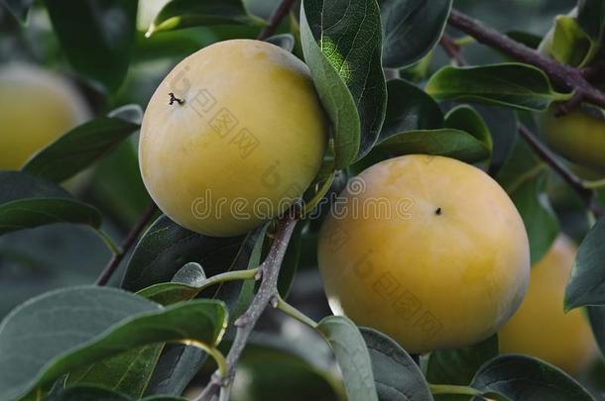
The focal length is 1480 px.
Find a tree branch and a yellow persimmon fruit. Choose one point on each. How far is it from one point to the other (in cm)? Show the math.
Tree branch: pixel (256, 306), depth ≈ 48.8 cm
Yellow persimmon fruit: pixel (425, 253), depth ≈ 51.5 cm
Offset in the image plane ≈ 6.0 cm
Depth offset = 51.5 - 48.8 = 2.7 cm
Total distance = sqrt(offset in the image plane^2 + depth offset^2) = sqrt(6.0^2 + 2.7^2) = 6.6 cm
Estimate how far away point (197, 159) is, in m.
0.498
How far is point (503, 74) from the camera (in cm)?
59.5
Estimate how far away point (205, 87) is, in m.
0.505
